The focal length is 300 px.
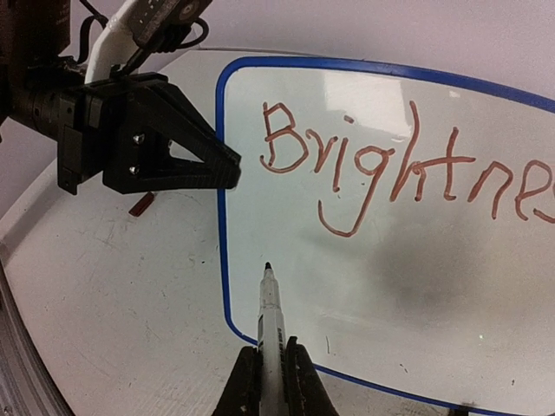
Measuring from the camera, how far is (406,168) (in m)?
0.13

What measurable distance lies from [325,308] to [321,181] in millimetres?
86

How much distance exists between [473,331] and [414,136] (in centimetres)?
12.2

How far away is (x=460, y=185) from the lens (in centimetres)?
12.0

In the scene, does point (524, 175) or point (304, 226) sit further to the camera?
point (304, 226)

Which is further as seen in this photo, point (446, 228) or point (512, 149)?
point (446, 228)

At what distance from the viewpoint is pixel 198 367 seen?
0.25 metres

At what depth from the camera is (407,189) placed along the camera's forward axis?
13.4cm

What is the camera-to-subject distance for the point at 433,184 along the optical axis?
0.417 ft

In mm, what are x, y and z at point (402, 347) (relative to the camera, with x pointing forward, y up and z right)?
(168, -91, 86)

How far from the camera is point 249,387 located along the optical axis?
0.07 metres

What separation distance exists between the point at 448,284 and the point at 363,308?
55 mm

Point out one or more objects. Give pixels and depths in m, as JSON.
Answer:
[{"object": "marker", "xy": [270, 316], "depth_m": 0.109}]

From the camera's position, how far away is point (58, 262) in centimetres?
36.4

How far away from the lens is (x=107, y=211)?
0.41 meters

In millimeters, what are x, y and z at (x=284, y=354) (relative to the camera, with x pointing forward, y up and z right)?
(86, -45, 4)

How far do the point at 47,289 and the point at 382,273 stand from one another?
17.07 inches

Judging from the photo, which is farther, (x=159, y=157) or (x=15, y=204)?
(x=15, y=204)
